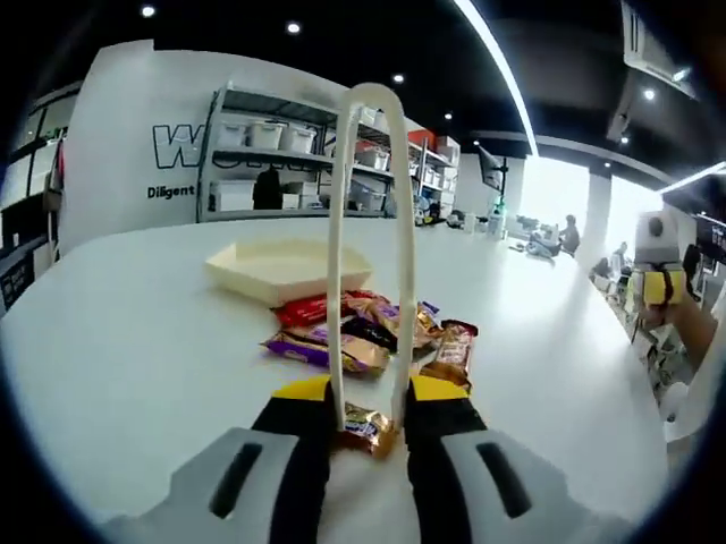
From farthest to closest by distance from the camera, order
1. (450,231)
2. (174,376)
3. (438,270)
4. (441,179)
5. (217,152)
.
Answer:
(441,179) → (217,152) → (450,231) → (438,270) → (174,376)

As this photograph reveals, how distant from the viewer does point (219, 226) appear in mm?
680

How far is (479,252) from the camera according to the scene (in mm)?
697

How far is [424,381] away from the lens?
0.096m

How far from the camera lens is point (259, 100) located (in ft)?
5.374

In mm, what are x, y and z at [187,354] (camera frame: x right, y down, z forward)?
(-130, 59, 130)

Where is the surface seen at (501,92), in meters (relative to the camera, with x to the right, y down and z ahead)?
(2.012, -2.704, 2.386)

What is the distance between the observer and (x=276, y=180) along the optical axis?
2.216 meters

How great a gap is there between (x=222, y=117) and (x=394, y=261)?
247.8 centimetres

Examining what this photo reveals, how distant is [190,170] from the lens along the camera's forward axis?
5.676 ft

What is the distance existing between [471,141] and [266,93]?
474.9 cm

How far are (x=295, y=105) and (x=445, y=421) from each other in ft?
8.543

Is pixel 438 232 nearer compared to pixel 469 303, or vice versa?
pixel 469 303

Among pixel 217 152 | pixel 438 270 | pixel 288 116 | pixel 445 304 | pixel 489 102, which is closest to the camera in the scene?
pixel 445 304

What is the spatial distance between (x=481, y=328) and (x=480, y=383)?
91 mm

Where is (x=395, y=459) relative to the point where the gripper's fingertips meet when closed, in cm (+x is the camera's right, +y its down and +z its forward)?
(1.6, 3.8, -3.6)

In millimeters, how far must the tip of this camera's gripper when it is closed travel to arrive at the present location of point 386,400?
29

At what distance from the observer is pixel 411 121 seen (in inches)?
142.27

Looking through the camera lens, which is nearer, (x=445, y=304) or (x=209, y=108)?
(x=445, y=304)

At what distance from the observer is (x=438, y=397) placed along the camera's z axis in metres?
0.081

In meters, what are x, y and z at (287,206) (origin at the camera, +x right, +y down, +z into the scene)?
(-0.846, -0.698, 2.370)

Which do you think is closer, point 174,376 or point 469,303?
point 174,376

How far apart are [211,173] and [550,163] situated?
586.8 cm

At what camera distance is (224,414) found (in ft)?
0.312

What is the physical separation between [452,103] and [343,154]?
4562 millimetres

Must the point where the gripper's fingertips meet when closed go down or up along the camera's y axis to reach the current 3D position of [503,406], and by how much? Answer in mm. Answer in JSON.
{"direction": "down", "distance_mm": 37}

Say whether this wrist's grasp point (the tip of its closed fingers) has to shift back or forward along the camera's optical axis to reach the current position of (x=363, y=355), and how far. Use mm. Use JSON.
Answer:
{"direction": "forward", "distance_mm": 21}
